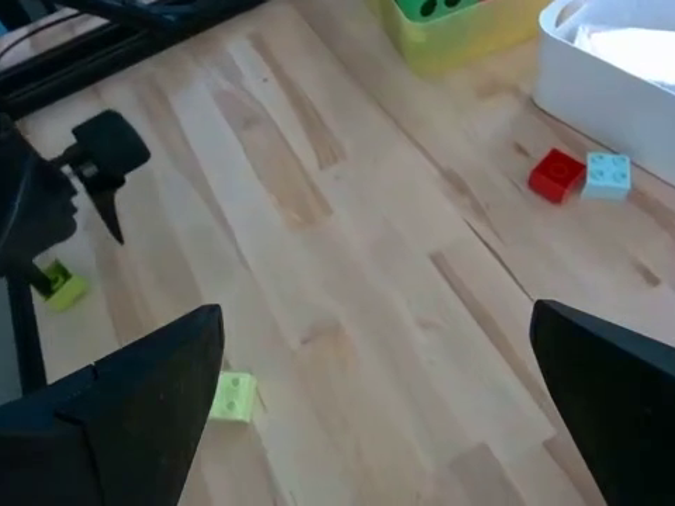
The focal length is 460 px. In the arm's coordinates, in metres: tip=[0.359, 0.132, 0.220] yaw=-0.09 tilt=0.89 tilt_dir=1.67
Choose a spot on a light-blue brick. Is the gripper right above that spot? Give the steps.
Light-blue brick: pixel (608, 180)
Where the gripper would land: (437, 443)
Gap right in the image ≈ 0.150 m
Gap up in the image ≈ 0.187 m
Image right, in the arm's axes = (cos(yaw), sin(yaw)) = (cos(-0.09), sin(-0.09)) = (0.996, -0.090)
Image up, in the arm's axes = (-sin(yaw), cos(yaw)) = (0.090, 0.996)
Move = gap right · image right + gap up · image up = 0.150 · (0.996, -0.090) + 0.187 · (0.090, 0.996) = (0.166, 0.173) m
New position = tip + move = (0.359, 0.132) + (0.166, 0.173) = (0.525, 0.305) m
Distance to move = √(0.166² + 0.173²) = 0.240 m
Lined up (within 0.02 m)? 0.240 ≥ 0.02, so no
